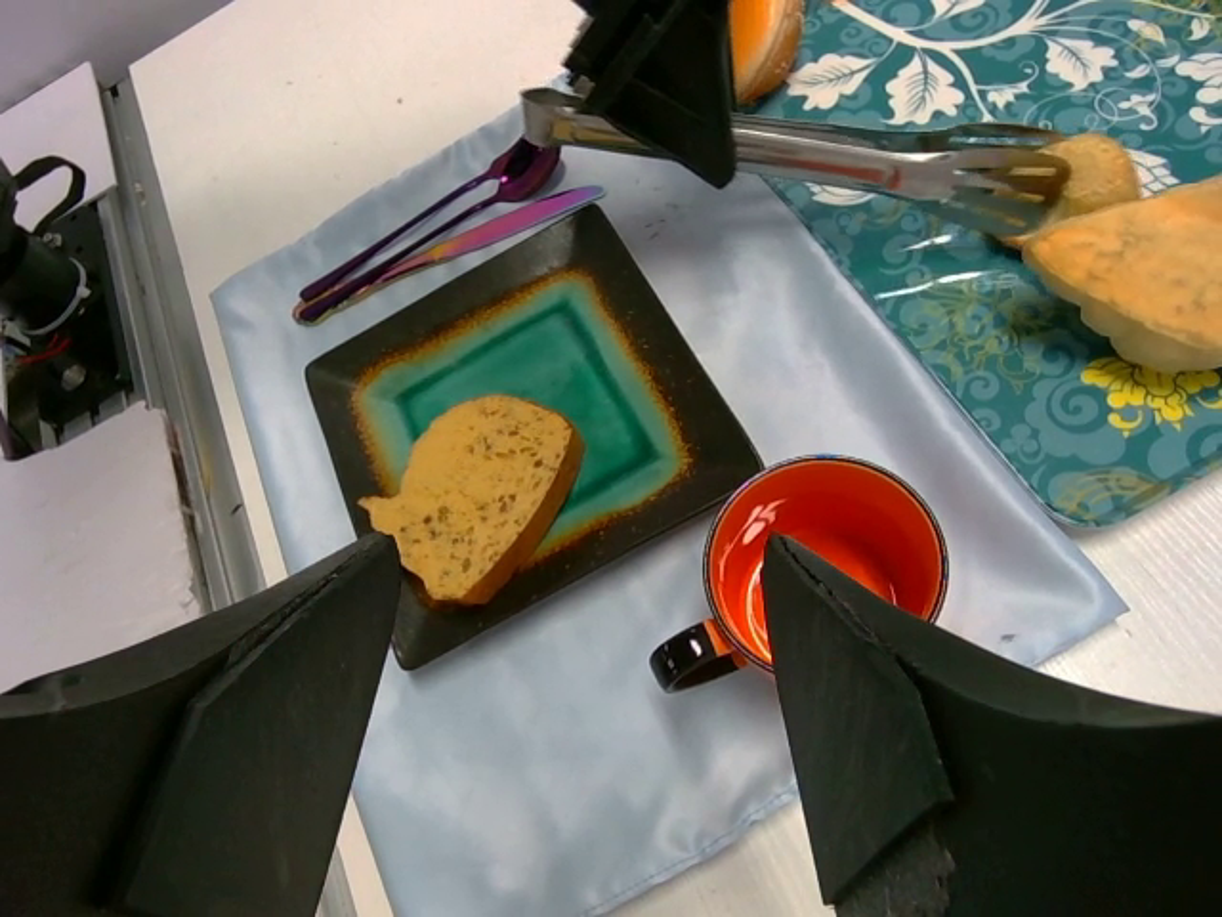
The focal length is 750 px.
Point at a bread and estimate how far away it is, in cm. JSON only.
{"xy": [493, 467], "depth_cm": 38.9}
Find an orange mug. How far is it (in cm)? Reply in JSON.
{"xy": [837, 505], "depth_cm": 31.3}
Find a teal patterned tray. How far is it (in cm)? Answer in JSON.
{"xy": [1104, 434], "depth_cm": 35.0}
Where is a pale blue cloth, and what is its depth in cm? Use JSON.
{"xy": [537, 784], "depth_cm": 35.6}
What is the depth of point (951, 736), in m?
0.069
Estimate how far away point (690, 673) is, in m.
0.318
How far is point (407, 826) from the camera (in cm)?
36.3
